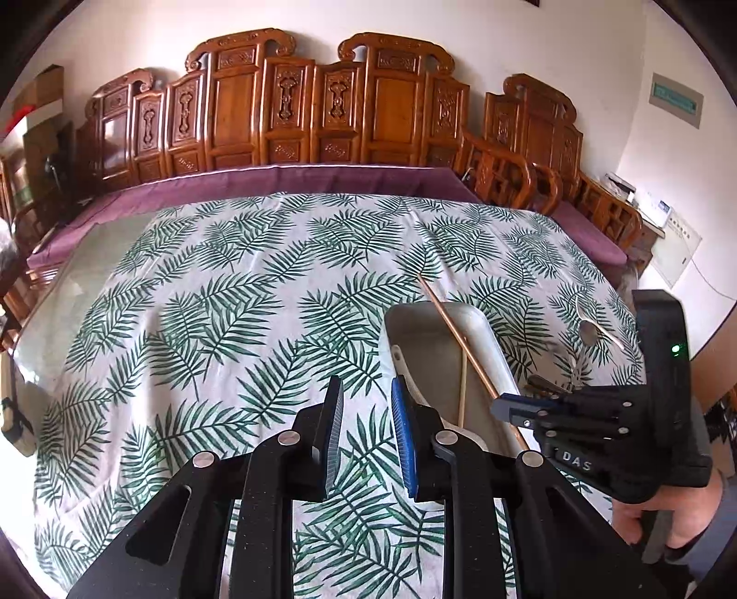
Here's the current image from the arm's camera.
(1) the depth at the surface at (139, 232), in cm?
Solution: Close to 46 cm.
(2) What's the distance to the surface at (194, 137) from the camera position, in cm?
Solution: Its depth is about 91 cm.
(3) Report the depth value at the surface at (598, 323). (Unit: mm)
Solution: It's roughly 411 mm from the lens.
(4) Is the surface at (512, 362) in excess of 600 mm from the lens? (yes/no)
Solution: no
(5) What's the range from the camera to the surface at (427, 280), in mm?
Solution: The surface at (427, 280) sits about 424 mm away.
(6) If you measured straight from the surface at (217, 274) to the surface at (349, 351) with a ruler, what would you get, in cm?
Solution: It's about 24 cm.
